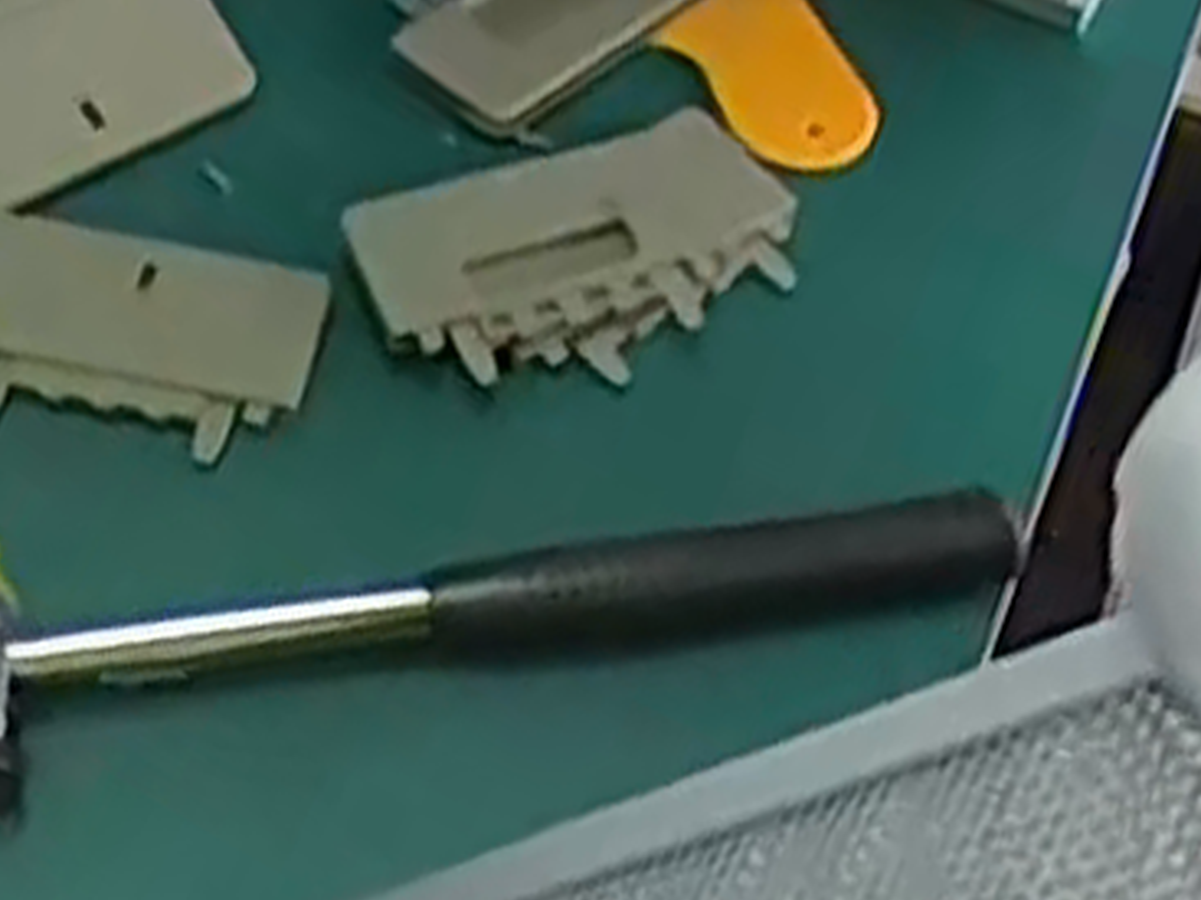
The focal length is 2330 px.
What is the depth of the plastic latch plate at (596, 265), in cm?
56.0
